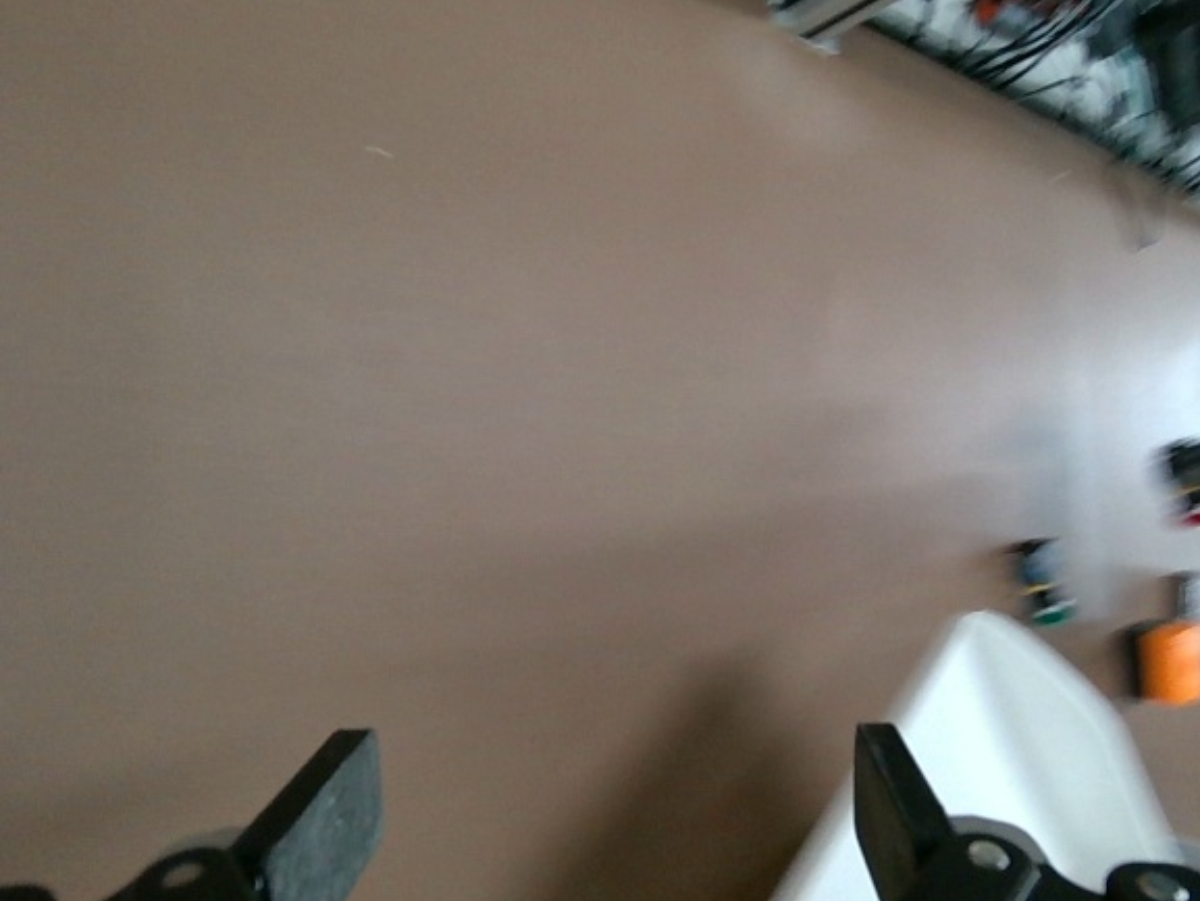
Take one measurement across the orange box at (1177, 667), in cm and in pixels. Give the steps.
Real span ≈ 9.1 cm
Edges: (1174, 623), (1181, 704)
Span in pixels = √((1181 − 1174)² + (704 − 623)²) = 81 px
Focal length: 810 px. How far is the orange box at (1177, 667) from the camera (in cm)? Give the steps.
Distance = focal length × real span / span in pixels = 810 × 9.1 / 81 = 91.0 cm
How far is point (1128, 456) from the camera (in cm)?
94.5
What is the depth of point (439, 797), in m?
0.393
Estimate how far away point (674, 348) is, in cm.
50.8
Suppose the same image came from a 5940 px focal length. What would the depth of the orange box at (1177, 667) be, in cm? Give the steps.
Distance = focal length × real span / span in pixels = 5940 × 9.1 / 81 = 667.3 cm
